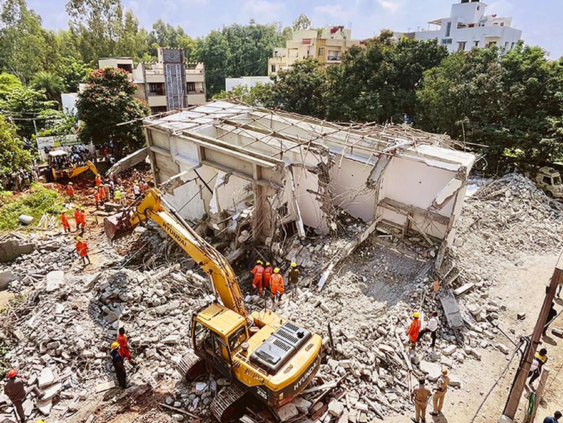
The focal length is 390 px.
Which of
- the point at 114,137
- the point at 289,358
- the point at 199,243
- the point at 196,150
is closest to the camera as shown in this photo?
the point at 289,358

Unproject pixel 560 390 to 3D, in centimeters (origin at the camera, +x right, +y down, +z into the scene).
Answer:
(679, 436, 968)

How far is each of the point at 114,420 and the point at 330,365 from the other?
4.99 meters

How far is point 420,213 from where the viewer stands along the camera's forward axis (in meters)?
13.6

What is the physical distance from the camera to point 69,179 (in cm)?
2467

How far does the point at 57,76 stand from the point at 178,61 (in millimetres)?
16282

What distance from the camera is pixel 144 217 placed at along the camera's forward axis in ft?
34.5

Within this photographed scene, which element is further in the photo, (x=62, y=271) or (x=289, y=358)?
(x=62, y=271)

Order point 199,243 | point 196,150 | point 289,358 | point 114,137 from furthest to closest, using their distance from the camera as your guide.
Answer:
1. point 114,137
2. point 196,150
3. point 199,243
4. point 289,358

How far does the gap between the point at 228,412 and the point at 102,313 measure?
5009 millimetres

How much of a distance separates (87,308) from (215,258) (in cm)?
451

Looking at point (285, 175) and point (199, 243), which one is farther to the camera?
point (285, 175)

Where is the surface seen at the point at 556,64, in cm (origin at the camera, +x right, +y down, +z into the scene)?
(1377, -737, 1989)

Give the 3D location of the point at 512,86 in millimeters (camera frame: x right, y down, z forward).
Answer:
(11560, -6235, 19814)

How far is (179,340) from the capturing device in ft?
33.7

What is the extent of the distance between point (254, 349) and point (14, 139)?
21858 mm

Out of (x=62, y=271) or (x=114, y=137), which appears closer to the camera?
(x=62, y=271)

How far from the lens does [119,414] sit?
335 inches

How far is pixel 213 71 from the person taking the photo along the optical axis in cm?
5801

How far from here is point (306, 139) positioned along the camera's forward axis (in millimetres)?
16018

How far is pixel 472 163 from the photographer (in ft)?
43.1

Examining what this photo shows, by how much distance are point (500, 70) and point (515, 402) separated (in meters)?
18.3

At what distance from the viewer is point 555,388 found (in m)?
9.76
